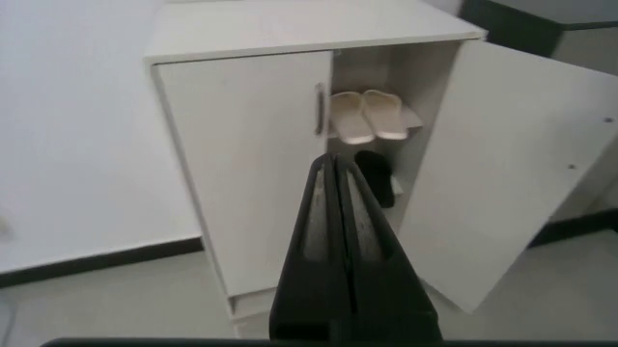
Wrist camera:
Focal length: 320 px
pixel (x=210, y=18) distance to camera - 52.3 centimetres
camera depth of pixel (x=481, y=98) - 57.4 centimetres
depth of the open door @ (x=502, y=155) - 59.3 centimetres
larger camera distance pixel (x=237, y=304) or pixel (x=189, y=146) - pixel (x=237, y=304)
